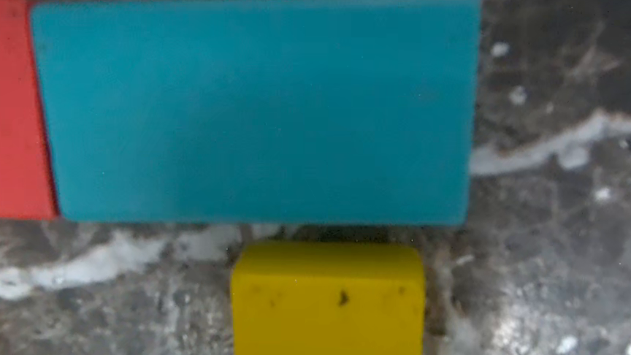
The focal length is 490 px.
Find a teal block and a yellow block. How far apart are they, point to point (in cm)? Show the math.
Teal block: at (252, 108), depth ≈ 6.8 cm
Yellow block: at (325, 302), depth ≈ 7.5 cm
Difference in the image plane ≈ 2.8 cm
Depth difference = 7.5 − 6.8 = 0.7 cm
Distance = √(difference in the image plane² + depth difference²) = √(2.8² + 0.7²) = 2.9 cm
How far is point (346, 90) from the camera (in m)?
0.07
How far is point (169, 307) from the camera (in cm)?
9.4
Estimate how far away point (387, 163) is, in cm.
6.8
